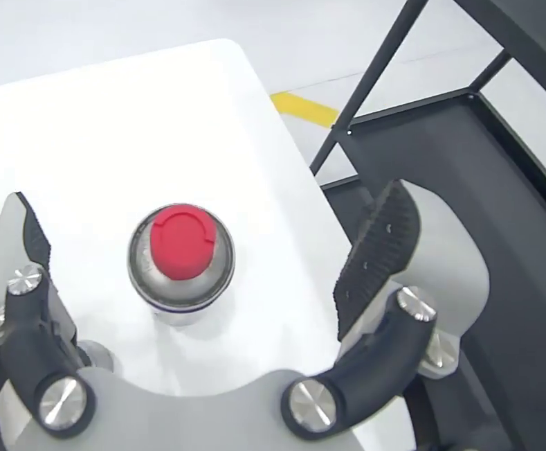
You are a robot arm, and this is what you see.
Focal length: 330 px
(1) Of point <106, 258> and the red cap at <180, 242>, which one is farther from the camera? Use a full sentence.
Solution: Of the pair the red cap at <180, 242> and point <106, 258>, the one farther out is point <106, 258>.
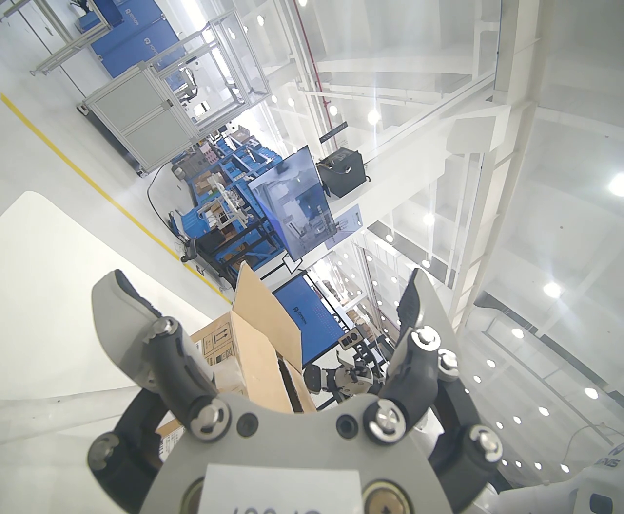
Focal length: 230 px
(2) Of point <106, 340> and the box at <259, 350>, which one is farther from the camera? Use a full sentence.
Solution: Of the pair the box at <259, 350> and point <106, 340>, the one farther out is the box at <259, 350>.
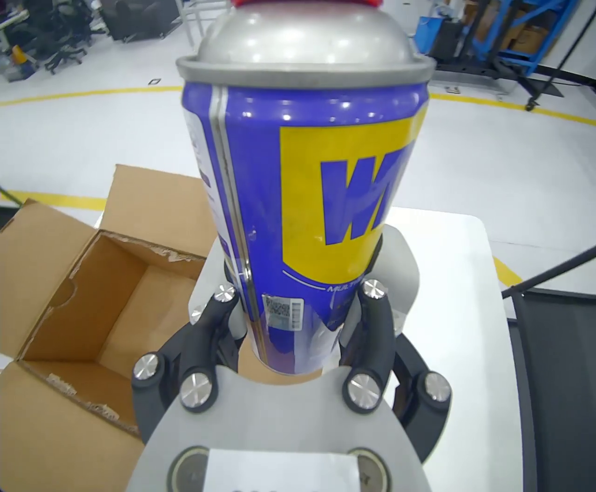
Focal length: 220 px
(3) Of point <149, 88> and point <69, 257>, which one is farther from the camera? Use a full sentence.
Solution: Of the pair point <69, 257> and point <149, 88>, the one farther out is point <149, 88>.
